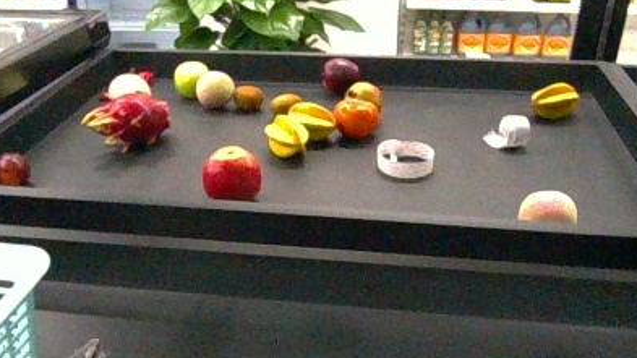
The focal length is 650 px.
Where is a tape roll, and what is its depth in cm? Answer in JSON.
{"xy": [420, 154], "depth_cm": 113.3}
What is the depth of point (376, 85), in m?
1.50
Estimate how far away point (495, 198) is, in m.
1.03
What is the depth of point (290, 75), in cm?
151.0
